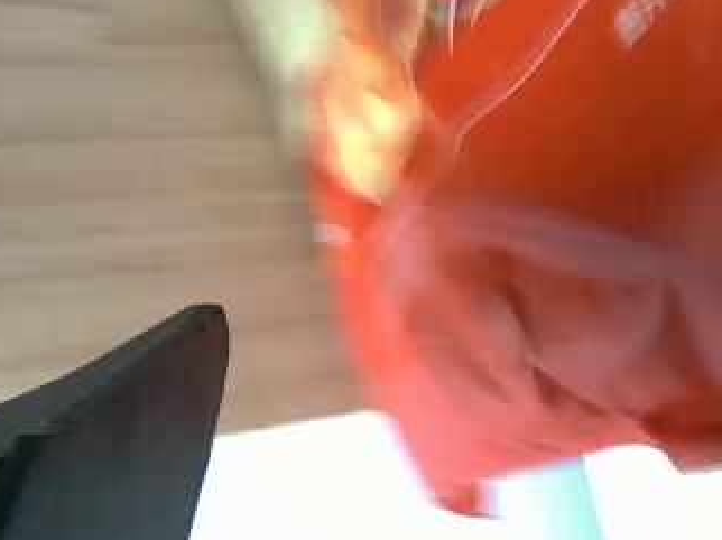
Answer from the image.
The depth gap between pixel (x=633, y=294) and the farther pixel (x=317, y=447) is 0.540 m.
The picture puts pixel (x=133, y=43) at a depth of 0.241 m.
In camera coordinates, pixel (x=604, y=135) has a depth of 0.101 m.
Straight-line distance, pixel (x=317, y=447) to pixel (x=604, y=135): 0.569 m.
